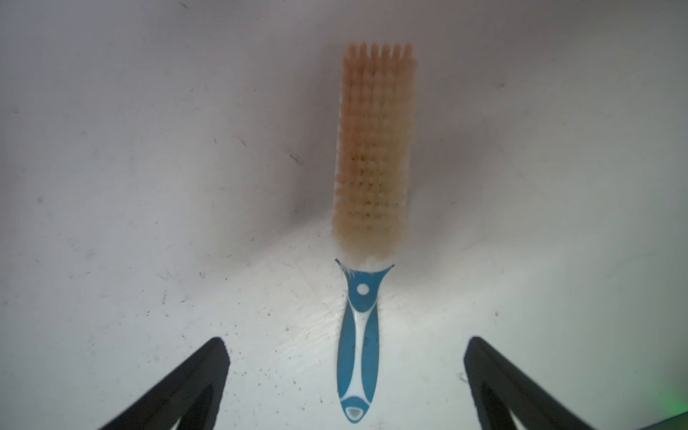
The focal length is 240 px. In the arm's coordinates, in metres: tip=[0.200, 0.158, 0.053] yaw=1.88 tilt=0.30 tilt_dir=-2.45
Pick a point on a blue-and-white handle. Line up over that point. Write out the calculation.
Blue-and-white handle: at (359, 338)
Spot straight below the gripper: (354, 301)
Gap right in the image ≈ 0.004 m
Gap up in the image ≈ -0.021 m
Image right, in the arm's axes = (cos(yaw), sin(yaw)) = (cos(1.88), sin(1.88)) = (-0.304, 0.953)
Image up, in the arm's axes = (-sin(yaw), cos(yaw)) = (-0.953, -0.304)
Move = gap right × image right + gap up × image up = 0.004 × (-0.304, 0.953) + (-0.021) × (-0.953, -0.304) = (0.019, 0.010) m
Target = tip + move = (0.200, 0.158) + (0.019, 0.010) = (0.219, 0.168) m
Distance to move = √(0.019² + 0.010²) = 0.021 m
Already lined up (within 0.02 m)? 0.021 ≥ 0.02, so no
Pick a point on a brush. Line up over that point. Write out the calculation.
Brush: at (378, 72)
Spot straight below the gripper: (354, 301)
Gap right in the image ≈ 0.010 m
Gap up in the image ≈ 0.100 m
Image right, in the arm's axes = (cos(yaw), sin(yaw)) = (cos(1.88), sin(1.88)) = (-0.304, 0.953)
Image up, in the arm's axes = (-sin(yaw), cos(yaw)) = (-0.953, -0.304)
Move = gap right × image right + gap up × image up = 0.010 × (-0.304, 0.953) + 0.100 × (-0.953, -0.304) = (-0.098, -0.021) m
Target = tip + move = (0.200, 0.158) + (-0.098, -0.021) = (0.102, 0.137) m
Distance to move = √((-0.098)² + (-0.021)²) = 0.100 m
Already lined up (within 0.02 m)? 0.100 ≥ 0.02, so no
